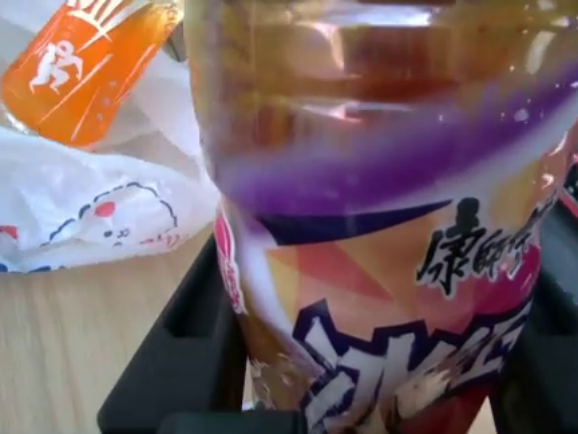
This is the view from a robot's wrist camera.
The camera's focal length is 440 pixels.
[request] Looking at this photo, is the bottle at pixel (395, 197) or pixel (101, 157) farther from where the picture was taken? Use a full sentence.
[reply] Comparing how far the bottle at pixel (395, 197) and pixel (101, 157) are from the camera, the farther is pixel (101, 157).
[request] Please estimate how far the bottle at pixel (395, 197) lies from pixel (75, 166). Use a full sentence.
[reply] distance from the bottle at pixel (395, 197) to pixel (75, 166) is roughly 200 millimetres
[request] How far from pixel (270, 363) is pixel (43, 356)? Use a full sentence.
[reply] In the real scene, pixel (43, 356) and pixel (270, 363) are separated by 187 millimetres, point to point.
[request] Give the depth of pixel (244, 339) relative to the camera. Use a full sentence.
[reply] Relative to the camera, pixel (244, 339) sits at a depth of 88 millimetres.
